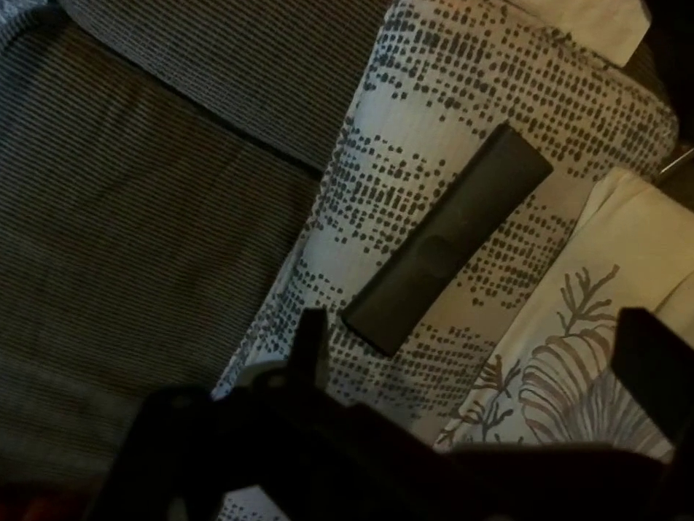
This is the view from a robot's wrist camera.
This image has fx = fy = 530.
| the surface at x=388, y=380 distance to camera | 45 cm |
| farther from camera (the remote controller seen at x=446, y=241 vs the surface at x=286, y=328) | the surface at x=286, y=328 |
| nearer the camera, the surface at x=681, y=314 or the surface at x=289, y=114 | the surface at x=681, y=314 |
